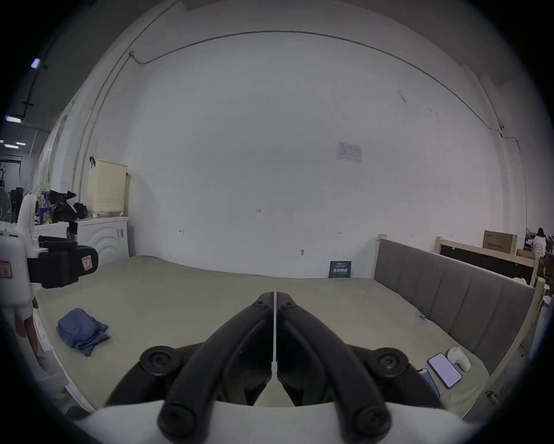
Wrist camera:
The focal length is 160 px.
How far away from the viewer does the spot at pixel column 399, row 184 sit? Along the camera's viewing axis, the spot at pixel column 399, row 184 is 1104 mm out.
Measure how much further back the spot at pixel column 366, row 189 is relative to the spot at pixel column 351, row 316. The depth gap between the spot at pixel column 351, row 316 and the farther spot at pixel column 366, row 189 is 514 mm.
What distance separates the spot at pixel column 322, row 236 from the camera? From the viewpoint of this photo, the spot at pixel column 322, row 236 is 1164 mm away.
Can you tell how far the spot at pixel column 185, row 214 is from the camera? In this image, the depth of the spot at pixel column 185, row 214 is roughly 1186 mm.
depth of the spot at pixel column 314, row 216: The picture puts the spot at pixel column 314, row 216 at a depth of 1159 mm.
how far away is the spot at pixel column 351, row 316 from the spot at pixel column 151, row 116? The actual distance between the spot at pixel column 151, row 116 and the spot at pixel column 351, row 316 is close to 2346 mm.
